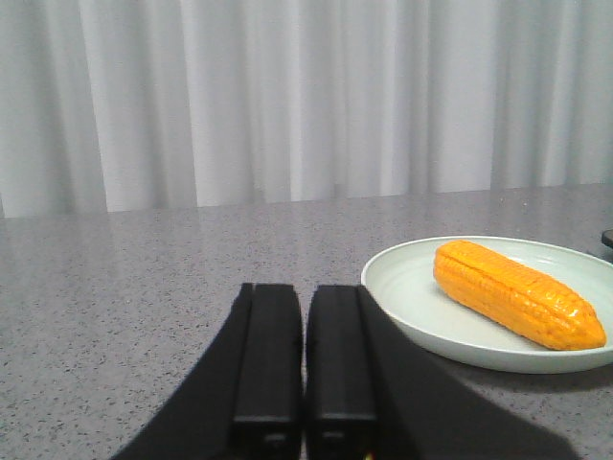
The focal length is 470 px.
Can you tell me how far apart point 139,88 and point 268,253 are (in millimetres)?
346

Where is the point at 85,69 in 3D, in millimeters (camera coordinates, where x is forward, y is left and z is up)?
(665, 311, 196)

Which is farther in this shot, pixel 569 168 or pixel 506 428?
pixel 569 168

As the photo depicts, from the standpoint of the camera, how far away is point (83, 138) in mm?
696

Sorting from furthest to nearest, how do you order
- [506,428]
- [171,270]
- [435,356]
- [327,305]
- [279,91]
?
[279,91]
[171,270]
[435,356]
[327,305]
[506,428]

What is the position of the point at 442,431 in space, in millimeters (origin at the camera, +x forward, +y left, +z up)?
(61, -17, -29)

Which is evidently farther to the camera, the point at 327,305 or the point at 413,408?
the point at 327,305

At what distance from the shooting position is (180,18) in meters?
0.653

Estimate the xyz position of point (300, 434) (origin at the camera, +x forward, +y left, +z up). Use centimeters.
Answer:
(7.4, 0.1, -3.5)

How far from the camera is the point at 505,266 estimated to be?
1.071 feet

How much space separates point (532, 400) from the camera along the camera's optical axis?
0.845 feet

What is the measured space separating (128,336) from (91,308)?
0.074m

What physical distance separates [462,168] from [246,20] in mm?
389

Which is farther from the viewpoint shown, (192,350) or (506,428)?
(192,350)

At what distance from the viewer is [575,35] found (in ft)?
2.289

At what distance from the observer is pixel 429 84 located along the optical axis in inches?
28.15

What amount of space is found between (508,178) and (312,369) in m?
0.745

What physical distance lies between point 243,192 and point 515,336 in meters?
0.489

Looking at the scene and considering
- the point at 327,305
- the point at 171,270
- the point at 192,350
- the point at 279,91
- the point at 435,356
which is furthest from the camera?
the point at 279,91

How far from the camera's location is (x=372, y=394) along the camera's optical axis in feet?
0.258

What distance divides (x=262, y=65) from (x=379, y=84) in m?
0.173

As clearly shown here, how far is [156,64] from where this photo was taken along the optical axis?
67.8 cm

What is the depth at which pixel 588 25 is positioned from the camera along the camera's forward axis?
2.320 ft
